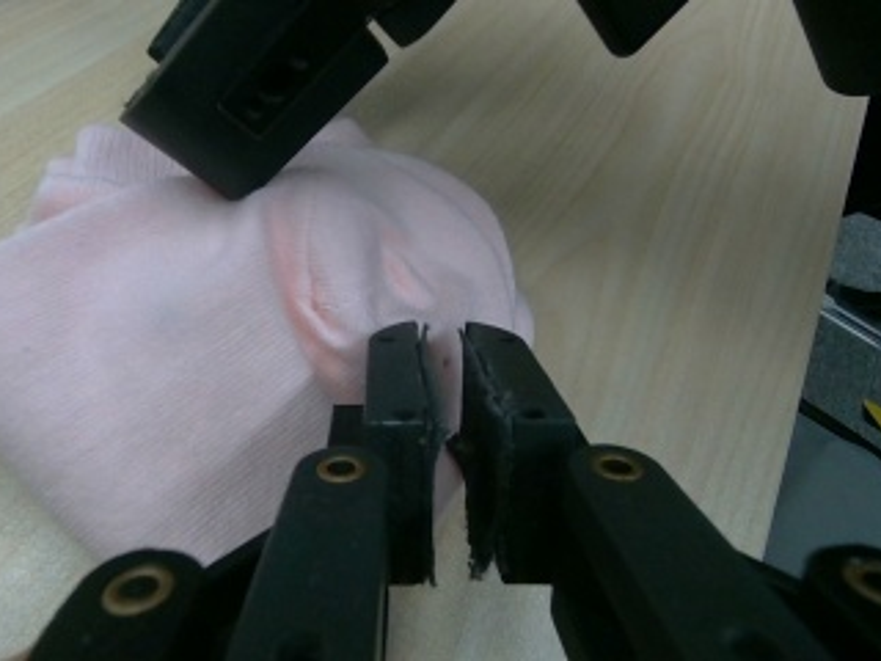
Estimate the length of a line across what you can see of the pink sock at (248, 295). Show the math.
Physical span ≈ 8.7 cm
Opposite edges: (36, 492), (403, 154)
Apparent span = √((403 − 36)² + (492 − 154)²) = 499 px
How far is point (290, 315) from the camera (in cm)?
9.9
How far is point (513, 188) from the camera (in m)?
0.16
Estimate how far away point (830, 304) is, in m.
1.08
